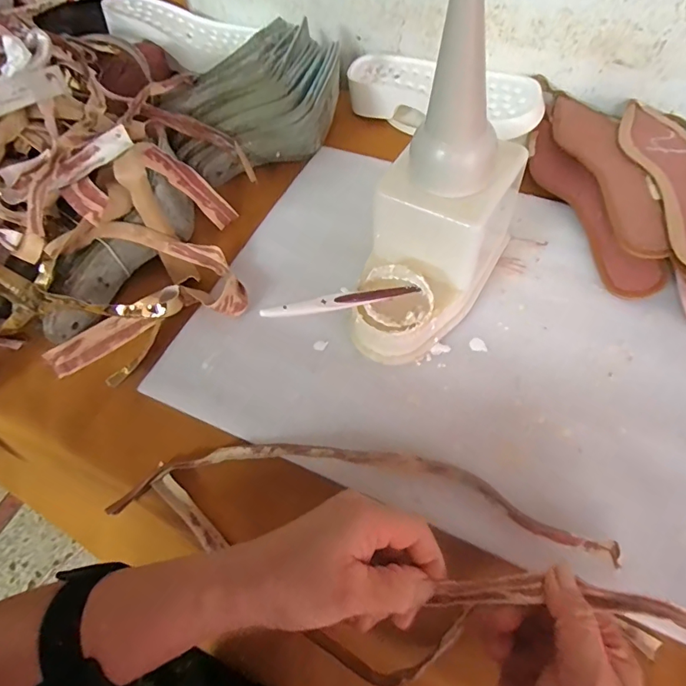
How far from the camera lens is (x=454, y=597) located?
0.252 m

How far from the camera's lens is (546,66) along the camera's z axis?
1.713 feet

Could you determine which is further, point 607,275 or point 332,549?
point 607,275

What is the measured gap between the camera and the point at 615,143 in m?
0.471

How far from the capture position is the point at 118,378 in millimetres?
411

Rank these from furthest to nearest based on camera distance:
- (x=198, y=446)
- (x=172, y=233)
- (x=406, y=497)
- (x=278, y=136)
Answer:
(x=278, y=136) → (x=172, y=233) → (x=198, y=446) → (x=406, y=497)

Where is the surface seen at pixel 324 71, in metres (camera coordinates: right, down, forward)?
(-0.022, -0.316, 0.505)

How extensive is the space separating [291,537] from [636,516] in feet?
0.818

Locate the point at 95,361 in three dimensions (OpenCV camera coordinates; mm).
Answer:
(-236, 17, 435)

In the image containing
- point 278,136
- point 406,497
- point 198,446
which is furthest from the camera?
point 278,136

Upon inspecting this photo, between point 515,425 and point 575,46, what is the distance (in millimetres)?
450

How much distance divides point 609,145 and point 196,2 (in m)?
0.610

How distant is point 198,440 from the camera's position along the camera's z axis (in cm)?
38.9

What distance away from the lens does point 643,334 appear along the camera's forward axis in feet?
1.292

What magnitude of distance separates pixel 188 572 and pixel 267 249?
1.114ft

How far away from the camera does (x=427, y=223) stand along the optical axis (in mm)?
355

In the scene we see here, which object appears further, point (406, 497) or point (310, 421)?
point (310, 421)

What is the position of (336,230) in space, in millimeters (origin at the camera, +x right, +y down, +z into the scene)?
(-8, -141, 551)

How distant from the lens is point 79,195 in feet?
1.274

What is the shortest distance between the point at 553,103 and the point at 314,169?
306 mm

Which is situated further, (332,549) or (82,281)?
(82,281)

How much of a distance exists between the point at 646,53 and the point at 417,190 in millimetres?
352

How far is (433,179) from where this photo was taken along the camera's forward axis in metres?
0.351
